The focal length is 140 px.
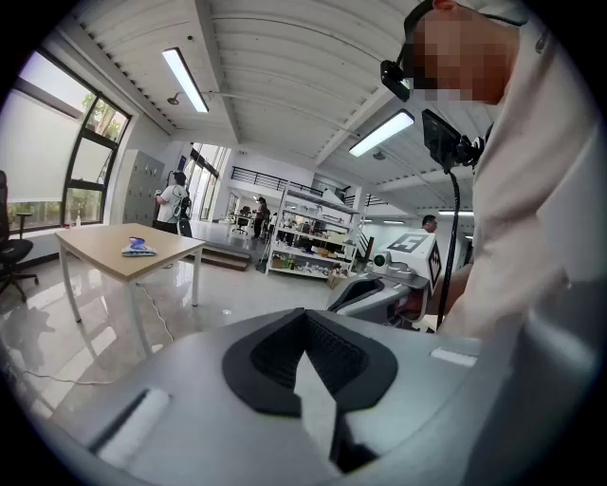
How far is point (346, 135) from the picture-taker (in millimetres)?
1919

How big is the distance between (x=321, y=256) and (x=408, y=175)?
9.244 ft

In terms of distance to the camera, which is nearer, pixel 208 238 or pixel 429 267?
pixel 429 267

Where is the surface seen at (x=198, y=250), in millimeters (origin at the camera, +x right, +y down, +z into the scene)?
(-1090, 94, 1300)

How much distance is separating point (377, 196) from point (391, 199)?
1.893 ft

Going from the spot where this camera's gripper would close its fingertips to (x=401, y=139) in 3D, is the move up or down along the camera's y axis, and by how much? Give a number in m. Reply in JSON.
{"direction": "up", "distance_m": 1.685}

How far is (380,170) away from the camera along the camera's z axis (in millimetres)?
2955

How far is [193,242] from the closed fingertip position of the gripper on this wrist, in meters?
1.590

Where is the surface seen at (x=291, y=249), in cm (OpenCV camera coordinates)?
(-26.5, 18.4, 324.6)

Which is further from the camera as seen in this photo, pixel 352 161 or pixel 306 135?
pixel 352 161

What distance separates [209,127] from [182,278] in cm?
341.4

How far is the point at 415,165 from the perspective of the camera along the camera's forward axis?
222.3 cm

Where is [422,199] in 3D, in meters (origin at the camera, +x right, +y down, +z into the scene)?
(3.607, -1.251, 3.505)

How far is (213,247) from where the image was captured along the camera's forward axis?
3.278m

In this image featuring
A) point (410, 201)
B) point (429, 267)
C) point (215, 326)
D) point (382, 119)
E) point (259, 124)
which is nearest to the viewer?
point (429, 267)

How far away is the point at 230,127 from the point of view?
7.317 ft

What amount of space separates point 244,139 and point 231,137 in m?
0.312

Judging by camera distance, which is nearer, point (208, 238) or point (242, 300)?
point (242, 300)

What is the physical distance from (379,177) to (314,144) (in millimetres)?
1872

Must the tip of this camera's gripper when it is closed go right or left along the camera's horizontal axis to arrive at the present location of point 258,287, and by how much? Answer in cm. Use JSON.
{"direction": "left", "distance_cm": 80.1}

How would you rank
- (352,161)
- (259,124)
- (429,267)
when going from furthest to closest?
(352,161) → (259,124) → (429,267)

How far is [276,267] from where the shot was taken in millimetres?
3092

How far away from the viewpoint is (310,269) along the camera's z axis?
136.23 inches

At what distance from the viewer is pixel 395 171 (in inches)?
108.63

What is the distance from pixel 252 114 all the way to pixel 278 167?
3.207 m

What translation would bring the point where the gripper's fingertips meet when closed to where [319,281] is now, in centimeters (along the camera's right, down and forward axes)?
(37.9, 92.9, 328.0)

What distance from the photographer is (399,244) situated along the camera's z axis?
196mm
